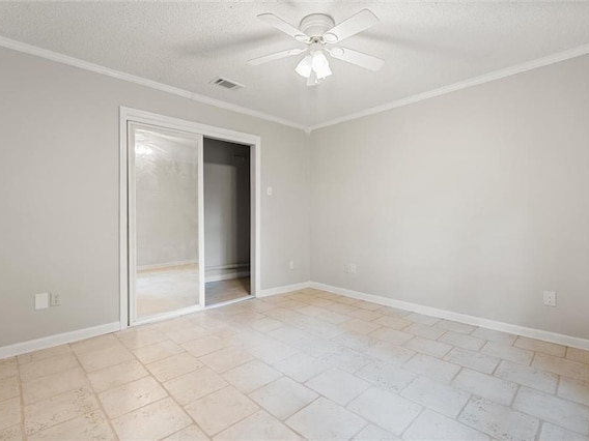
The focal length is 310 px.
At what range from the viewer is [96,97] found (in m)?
2.94

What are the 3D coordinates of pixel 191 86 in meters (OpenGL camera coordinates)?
(-1.11, 1.45, -3.35)

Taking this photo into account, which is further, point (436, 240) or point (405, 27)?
point (436, 240)

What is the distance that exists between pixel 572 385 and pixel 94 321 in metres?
3.81

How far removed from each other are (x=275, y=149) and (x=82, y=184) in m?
2.40

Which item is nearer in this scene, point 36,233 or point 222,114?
point 36,233

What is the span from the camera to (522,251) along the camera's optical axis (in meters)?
2.81

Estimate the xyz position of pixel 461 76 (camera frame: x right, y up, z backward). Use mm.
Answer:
(1664, 1435, -3017)

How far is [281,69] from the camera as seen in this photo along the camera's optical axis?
9.59 ft

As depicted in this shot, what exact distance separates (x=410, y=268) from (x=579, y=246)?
1536 mm

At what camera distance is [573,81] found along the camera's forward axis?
2.55 meters

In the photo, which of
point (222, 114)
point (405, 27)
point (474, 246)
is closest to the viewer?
point (405, 27)

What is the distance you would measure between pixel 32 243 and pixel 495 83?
174 inches

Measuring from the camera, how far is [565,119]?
2.58 metres

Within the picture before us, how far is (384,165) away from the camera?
12.7 feet

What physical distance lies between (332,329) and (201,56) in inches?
110

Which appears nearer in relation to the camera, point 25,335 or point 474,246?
point 25,335

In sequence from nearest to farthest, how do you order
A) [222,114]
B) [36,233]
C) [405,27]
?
1. [405,27]
2. [36,233]
3. [222,114]

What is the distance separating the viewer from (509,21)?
7.07 ft

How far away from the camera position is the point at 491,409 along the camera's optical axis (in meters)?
1.78

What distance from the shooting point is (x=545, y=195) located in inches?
106

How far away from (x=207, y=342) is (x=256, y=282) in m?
1.50

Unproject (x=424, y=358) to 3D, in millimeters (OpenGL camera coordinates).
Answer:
(1030, -1091, -2411)
